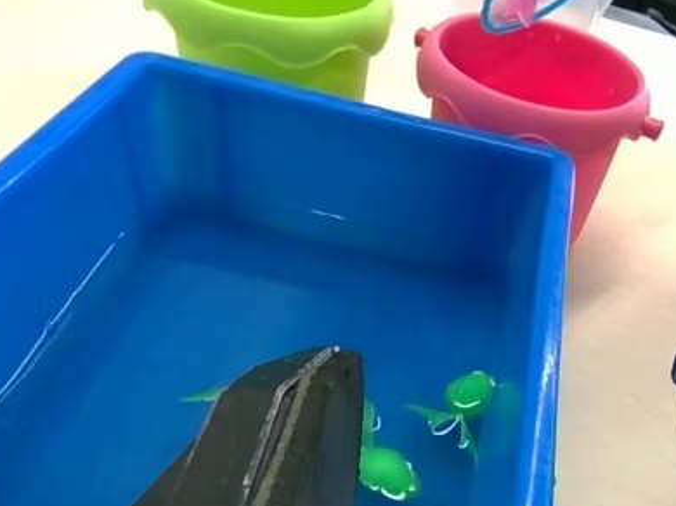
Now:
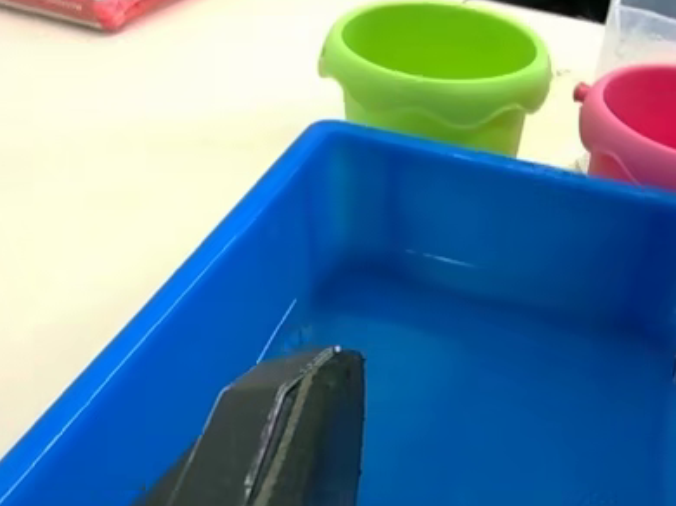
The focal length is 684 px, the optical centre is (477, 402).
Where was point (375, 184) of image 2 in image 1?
[201, 123]
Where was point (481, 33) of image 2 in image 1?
out of view
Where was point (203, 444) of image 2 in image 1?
on the gripper
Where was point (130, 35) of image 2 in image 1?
out of view
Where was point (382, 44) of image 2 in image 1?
out of view
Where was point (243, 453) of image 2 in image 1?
on the gripper
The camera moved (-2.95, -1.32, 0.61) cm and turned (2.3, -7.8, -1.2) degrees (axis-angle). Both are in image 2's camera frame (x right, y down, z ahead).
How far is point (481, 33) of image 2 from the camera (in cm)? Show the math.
Match in image 1: out of view, so can't triangulate
Depth ≈ 37.9 cm
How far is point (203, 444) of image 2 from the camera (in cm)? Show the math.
Match in image 1: it moves with the camera, so can't triangulate
Depth ≈ 6.4 cm
